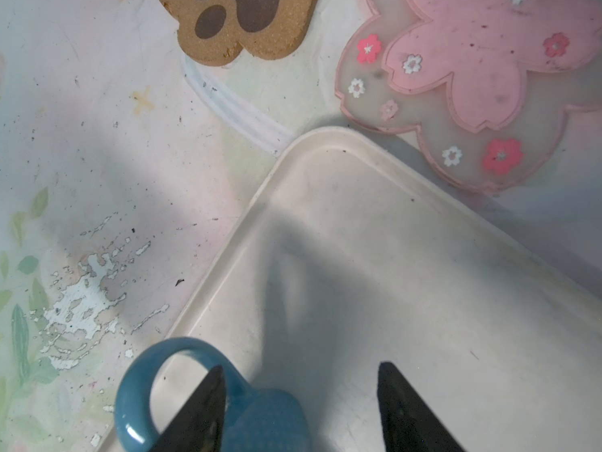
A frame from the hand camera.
Can you tell me the distance from the gripper's fingers to the pink flower at x=504, y=154 (millimetres)? Roughly is fine. Number only. 145
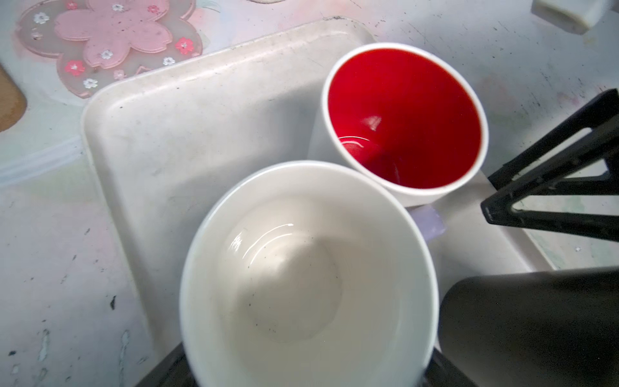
Can you tell me the distance from the gripper's fingers to the tray at x=188, y=126 (millimetres)? Roughly is fine. Number only. 168
